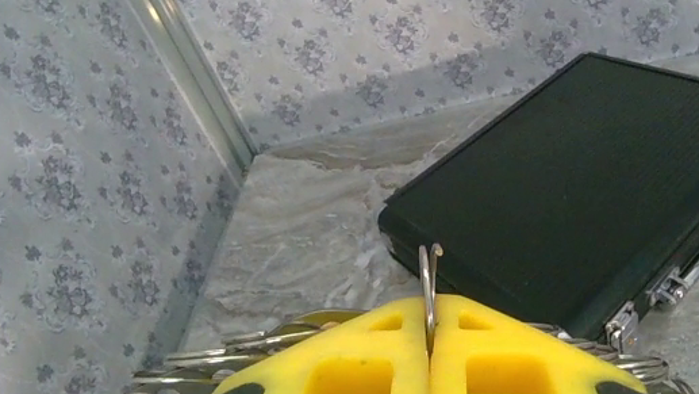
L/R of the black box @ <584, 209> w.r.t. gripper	Right
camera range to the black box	38.9 centimetres
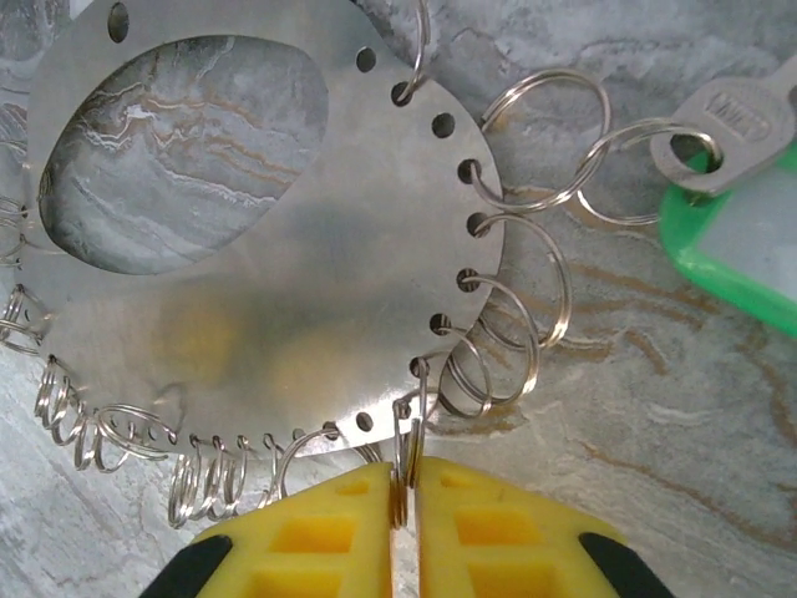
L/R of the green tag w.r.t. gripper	Right
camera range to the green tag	6.7 centimetres
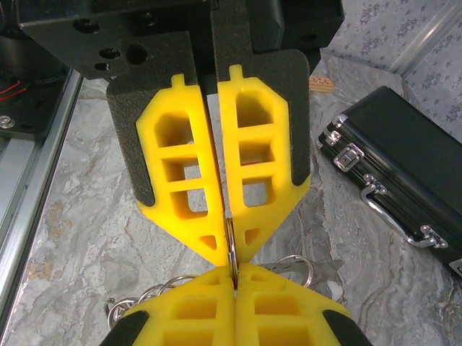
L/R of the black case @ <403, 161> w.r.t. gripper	Right
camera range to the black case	36.7 centimetres
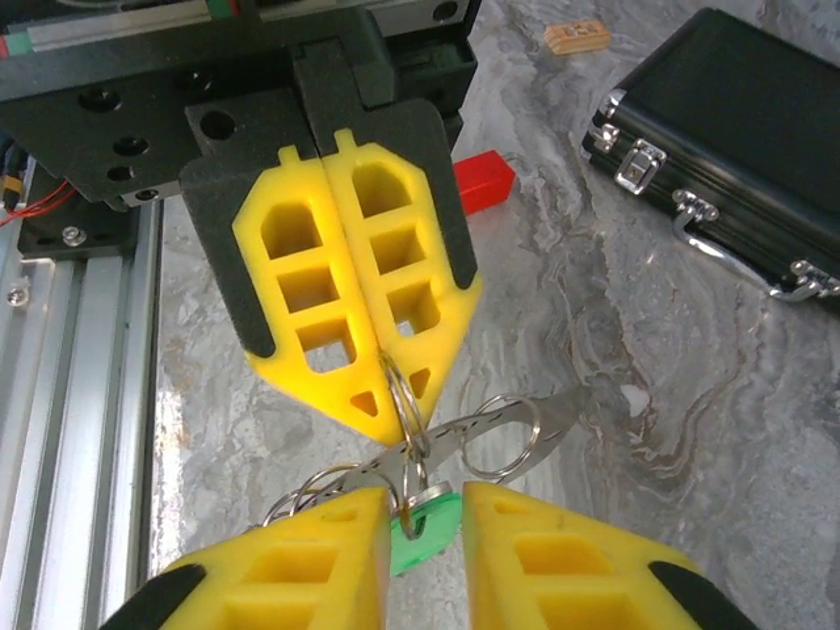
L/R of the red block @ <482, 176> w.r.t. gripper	Right
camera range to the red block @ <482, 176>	37.4 centimetres
